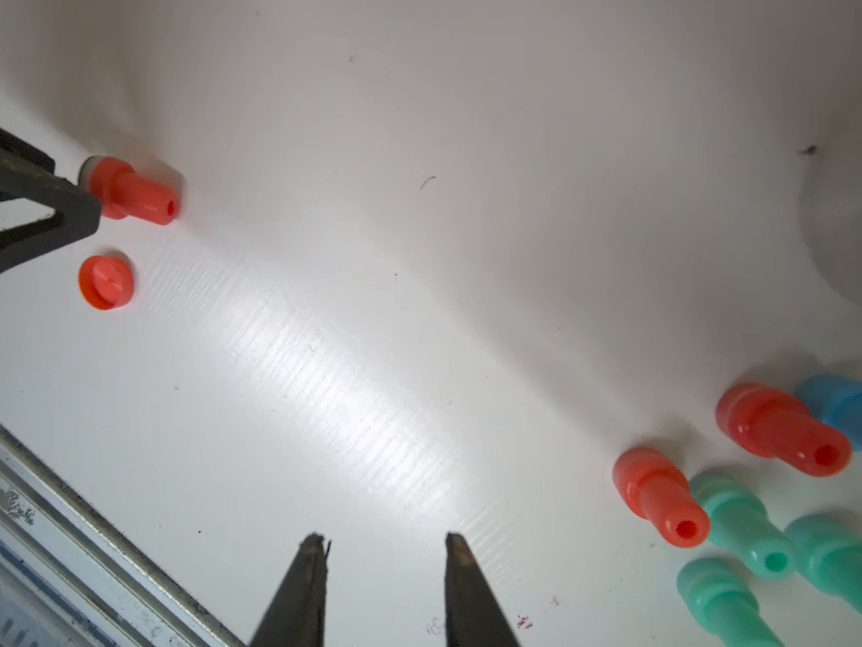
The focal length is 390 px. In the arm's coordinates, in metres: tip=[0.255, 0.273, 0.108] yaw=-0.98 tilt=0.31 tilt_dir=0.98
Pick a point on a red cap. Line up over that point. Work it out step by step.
Red cap: at (763, 418)
Spot straight below the gripper: (411, 411)
Error right in the picture ≈ 0.140 m
Error up in the picture ≈ 0.012 m
Picture right, in the arm's axes = (cos(yaw), sin(yaw)) = (cos(-0.98), sin(-0.98)) = (0.557, -0.830)
Picture up, in the arm's axes = (-sin(yaw), cos(yaw)) = (0.830, 0.557)
Move = error right × picture right + error up × picture up = 0.140 × (0.557, -0.830) + 0.012 × (0.830, 0.557) = (0.088, -0.110) m
Target = tip + move = (0.255, 0.273) + (0.088, -0.110) = (0.343, 0.163) m
Length of the move = √(0.088² + (-0.110)²) = 0.141 m
Lined up before the move (within 0.02 m)? 0.141 ≥ 0.02, so no
